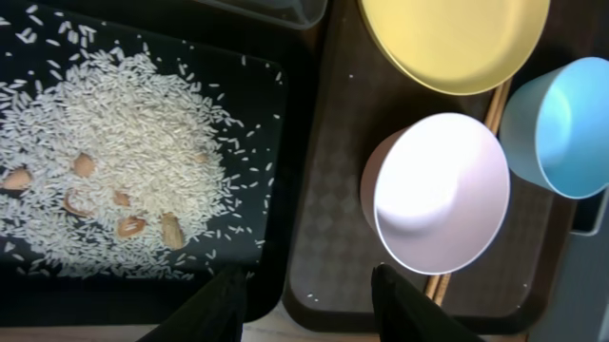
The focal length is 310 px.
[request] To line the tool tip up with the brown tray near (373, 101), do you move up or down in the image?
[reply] up
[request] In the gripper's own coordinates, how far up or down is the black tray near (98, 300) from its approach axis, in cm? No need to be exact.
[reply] 8 down
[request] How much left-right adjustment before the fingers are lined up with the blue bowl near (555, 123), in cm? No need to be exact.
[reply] 25 right
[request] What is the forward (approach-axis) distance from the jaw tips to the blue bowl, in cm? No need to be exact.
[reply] 23
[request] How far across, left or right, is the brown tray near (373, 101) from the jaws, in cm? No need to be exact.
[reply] 5 right
